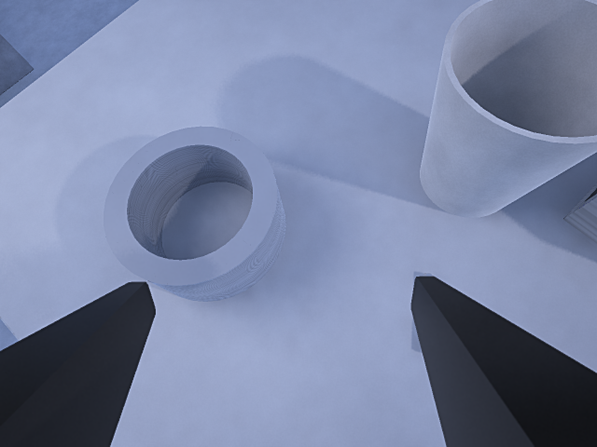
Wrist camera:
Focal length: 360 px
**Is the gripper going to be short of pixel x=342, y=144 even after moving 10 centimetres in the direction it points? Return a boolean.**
true

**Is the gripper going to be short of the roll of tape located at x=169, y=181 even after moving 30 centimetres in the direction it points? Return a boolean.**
false

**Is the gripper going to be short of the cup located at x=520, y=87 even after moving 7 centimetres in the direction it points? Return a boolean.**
true

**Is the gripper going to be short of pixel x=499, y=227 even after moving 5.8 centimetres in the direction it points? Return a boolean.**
true

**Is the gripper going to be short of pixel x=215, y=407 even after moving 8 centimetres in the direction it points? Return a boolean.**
false

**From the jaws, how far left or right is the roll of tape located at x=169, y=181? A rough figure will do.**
left: 3 inches

